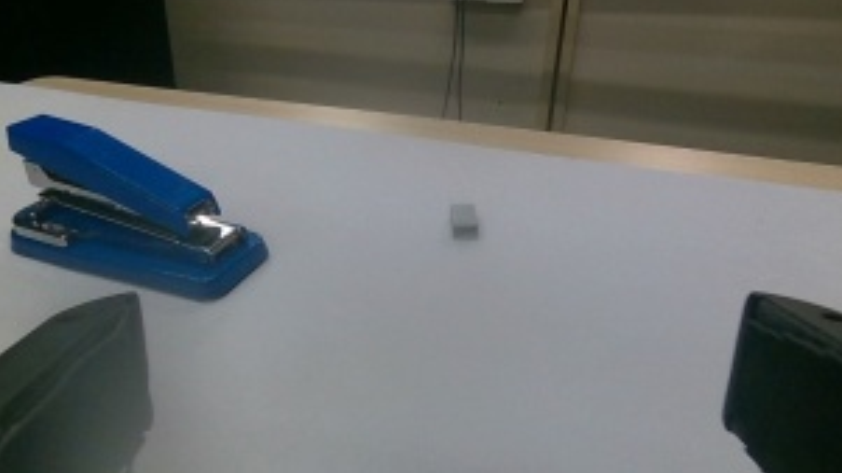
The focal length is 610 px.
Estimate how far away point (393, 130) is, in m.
0.510
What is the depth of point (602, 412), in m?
0.210
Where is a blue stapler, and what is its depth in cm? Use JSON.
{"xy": [121, 222], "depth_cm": 28.8}
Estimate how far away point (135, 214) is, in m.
0.282
